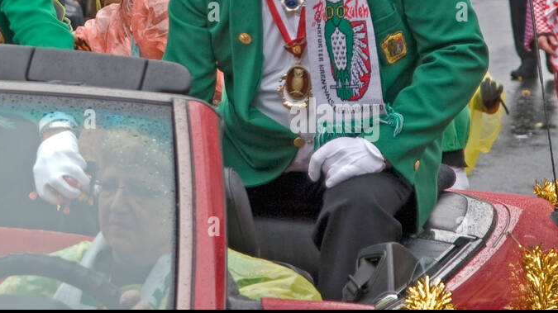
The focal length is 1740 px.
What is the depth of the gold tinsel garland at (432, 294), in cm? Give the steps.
Opposite edges: (404, 305), (454, 305)
True size ~ 10.4 cm
Size in pixels = 454 - 404 = 50 px
Distance from the camera = focal length * true size / size in pixels = 1740 * 10.4 / 50 = 361.9 cm
